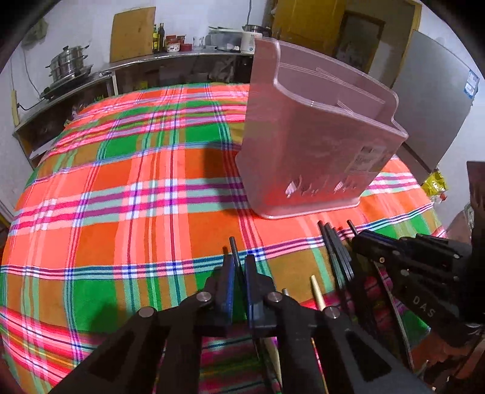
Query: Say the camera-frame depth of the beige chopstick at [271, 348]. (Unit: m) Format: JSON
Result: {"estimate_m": 0.104}
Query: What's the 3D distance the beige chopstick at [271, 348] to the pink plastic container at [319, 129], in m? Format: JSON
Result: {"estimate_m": 0.149}
